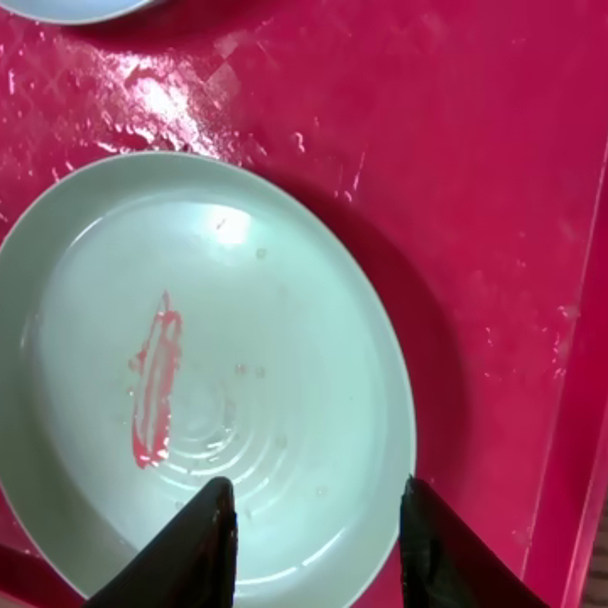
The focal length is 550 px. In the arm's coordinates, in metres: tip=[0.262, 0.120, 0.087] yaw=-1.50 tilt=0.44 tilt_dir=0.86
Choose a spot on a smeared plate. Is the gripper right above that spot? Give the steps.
Smeared plate: at (196, 365)
Going straight down, the gripper lands at: (406, 378)
Gap right in the image ≈ -0.083 m
Gap up in the image ≈ -0.004 m
Image right, in the arm's axes = (cos(yaw), sin(yaw)) = (cos(-1.50), sin(-1.50)) = (0.071, -0.997)
Image up, in the arm's axes = (-sin(yaw), cos(yaw)) = (0.997, 0.071)
Move = gap right × image right + gap up × image up = -0.083 × (0.071, -0.997) + (-0.004) × (0.997, 0.071) = (-0.010, 0.082) m
New position = tip + move = (0.262, 0.120) + (-0.010, 0.082) = (0.252, 0.202) m
Length of the move = √((-0.010)² + 0.082²) = 0.083 m
Lined up (within 0.02 m)? 0.083 ≥ 0.02, so no
